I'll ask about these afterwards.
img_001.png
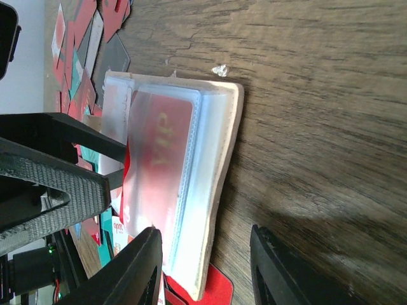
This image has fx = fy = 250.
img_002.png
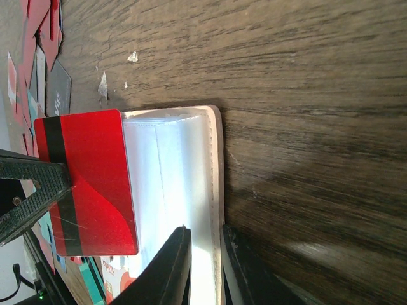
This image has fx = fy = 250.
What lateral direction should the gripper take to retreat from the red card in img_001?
right
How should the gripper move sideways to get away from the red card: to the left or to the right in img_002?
right
